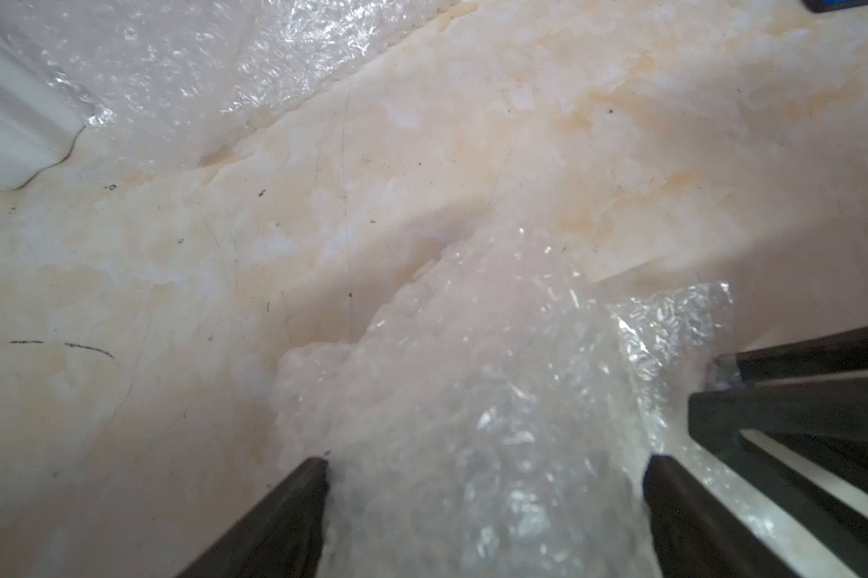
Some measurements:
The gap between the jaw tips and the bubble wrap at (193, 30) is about 0.192 m.
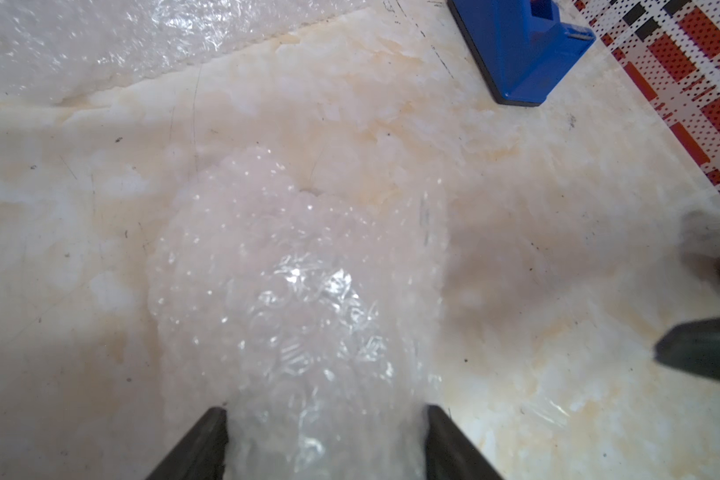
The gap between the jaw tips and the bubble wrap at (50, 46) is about 0.183 m.
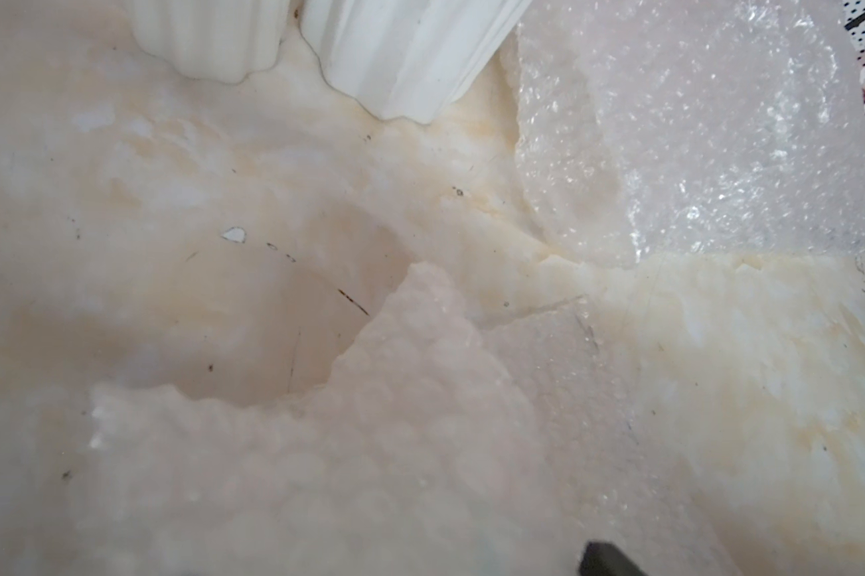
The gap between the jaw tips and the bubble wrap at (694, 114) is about 0.197 m.
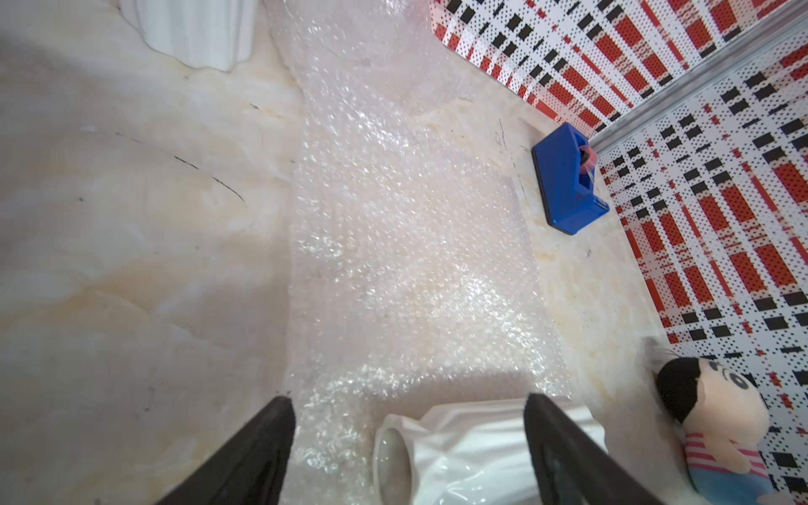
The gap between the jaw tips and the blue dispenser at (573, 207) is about 0.406 m.
